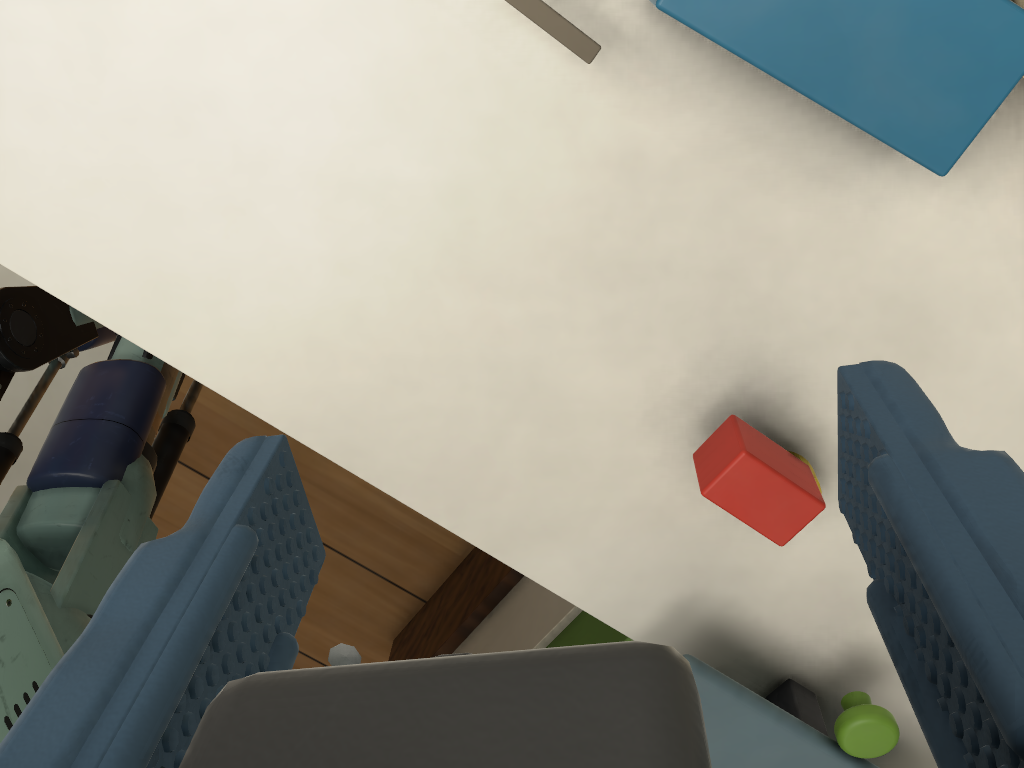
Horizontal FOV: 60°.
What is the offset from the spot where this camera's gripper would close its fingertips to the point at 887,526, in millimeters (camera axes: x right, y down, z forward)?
(45, 6, -31)

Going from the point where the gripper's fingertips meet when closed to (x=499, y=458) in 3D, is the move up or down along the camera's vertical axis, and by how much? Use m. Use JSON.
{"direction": "down", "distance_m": 0.025}

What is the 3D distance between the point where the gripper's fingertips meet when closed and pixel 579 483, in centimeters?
31.7

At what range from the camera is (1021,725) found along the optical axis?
3.20 inches

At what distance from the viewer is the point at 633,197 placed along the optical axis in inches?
15.65

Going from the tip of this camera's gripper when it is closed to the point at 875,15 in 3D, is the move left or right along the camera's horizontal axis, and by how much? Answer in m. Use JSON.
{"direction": "right", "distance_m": 0.120}

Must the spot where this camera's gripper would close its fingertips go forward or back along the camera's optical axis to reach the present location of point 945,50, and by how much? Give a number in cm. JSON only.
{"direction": "forward", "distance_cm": 15.8}

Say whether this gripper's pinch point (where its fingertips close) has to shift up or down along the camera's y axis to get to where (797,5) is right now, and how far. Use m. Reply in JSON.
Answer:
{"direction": "up", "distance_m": 0.149}

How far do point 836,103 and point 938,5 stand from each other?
1.76 inches

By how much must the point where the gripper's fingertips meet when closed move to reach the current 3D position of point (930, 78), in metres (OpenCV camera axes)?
(0.143, -0.126, 0.163)

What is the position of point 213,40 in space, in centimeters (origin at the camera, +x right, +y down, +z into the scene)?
(-12.8, -14.8, 37.8)

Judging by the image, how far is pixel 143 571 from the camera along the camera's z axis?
12.5 centimetres

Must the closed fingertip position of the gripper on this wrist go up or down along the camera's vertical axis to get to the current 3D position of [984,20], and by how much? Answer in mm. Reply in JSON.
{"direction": "up", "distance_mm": 143}

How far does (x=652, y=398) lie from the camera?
444 mm

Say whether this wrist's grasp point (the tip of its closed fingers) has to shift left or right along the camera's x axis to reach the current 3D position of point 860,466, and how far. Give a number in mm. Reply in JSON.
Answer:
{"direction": "right", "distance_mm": 46}

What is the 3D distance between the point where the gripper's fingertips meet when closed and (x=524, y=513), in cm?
32.9

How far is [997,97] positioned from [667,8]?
0.412 ft

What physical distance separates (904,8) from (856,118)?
0.039 metres

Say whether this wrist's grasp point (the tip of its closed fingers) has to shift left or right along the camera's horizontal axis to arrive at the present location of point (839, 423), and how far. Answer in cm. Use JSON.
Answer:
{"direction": "right", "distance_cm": 4.5}

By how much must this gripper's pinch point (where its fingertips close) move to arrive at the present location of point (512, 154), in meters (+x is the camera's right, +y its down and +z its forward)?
(-0.009, -0.117, 0.235)
